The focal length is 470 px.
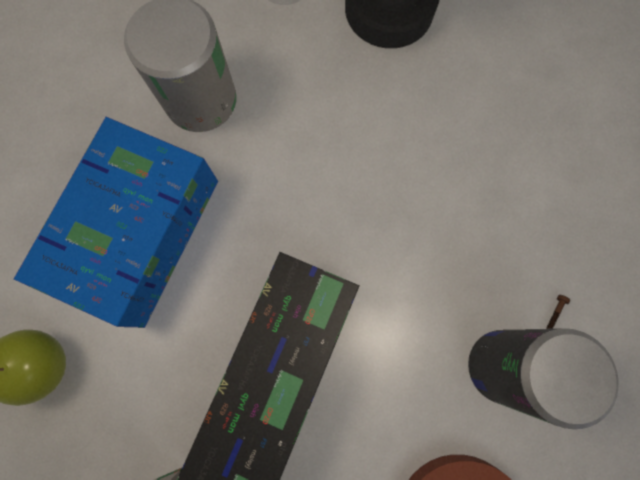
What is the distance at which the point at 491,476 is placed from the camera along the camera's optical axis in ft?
1.29

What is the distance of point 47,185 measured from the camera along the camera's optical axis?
1.525 ft

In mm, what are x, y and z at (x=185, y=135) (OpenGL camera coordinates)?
(-136, 106, -477)

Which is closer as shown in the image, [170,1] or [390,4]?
[170,1]

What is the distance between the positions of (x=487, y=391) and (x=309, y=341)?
6.29 inches

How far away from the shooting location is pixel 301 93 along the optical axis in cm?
48.7

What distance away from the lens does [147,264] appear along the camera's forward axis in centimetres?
38.5

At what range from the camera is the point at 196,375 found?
1.415 feet

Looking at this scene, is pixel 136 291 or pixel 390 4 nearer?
pixel 136 291

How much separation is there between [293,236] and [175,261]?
11.3cm

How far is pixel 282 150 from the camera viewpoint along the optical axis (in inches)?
18.69

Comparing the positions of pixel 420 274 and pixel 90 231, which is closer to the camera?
pixel 90 231

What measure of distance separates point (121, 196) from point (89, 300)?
8.9cm

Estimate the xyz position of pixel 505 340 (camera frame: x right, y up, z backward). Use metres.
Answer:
(0.147, -0.079, -0.373)

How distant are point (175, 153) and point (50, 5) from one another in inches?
10.25

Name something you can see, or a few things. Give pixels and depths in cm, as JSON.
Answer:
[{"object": "bolt", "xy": [558, 310], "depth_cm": 43.8}]

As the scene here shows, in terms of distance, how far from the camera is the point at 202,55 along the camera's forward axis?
0.37m

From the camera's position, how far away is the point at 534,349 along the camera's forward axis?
0.32 meters
